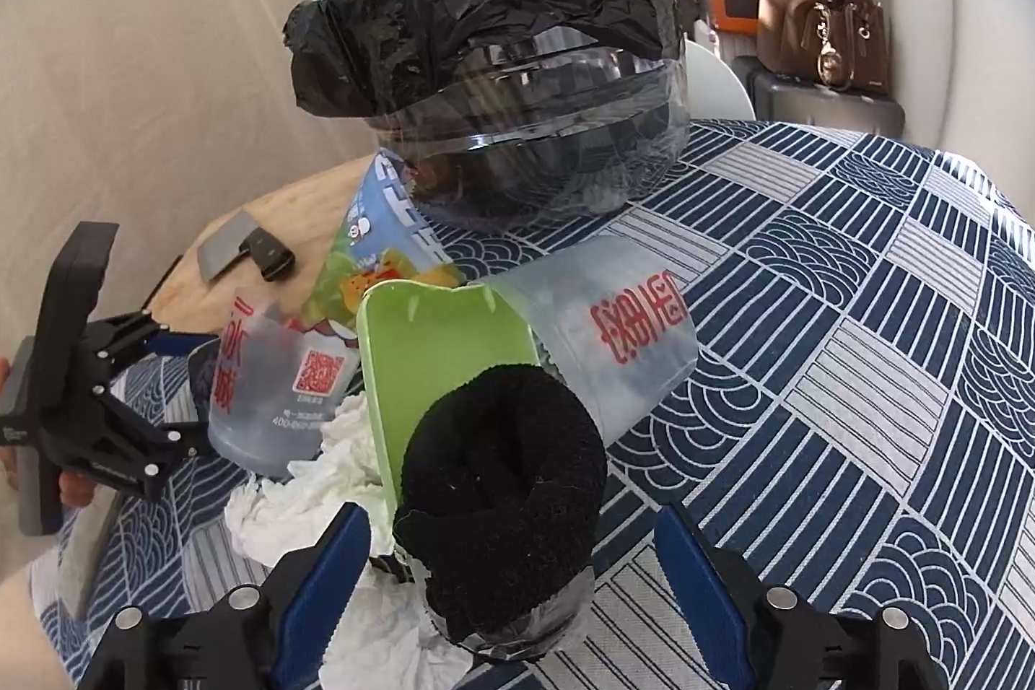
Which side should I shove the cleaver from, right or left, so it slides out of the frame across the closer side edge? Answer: right
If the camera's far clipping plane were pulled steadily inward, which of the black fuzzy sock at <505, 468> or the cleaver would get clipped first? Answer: the cleaver
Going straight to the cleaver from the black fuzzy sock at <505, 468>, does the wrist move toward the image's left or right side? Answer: left
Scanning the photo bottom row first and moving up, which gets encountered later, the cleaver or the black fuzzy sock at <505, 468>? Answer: the cleaver
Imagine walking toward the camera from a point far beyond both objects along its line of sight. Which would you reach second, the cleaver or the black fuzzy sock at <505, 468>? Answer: the black fuzzy sock
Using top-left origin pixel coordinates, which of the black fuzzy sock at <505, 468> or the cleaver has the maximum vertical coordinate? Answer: the black fuzzy sock
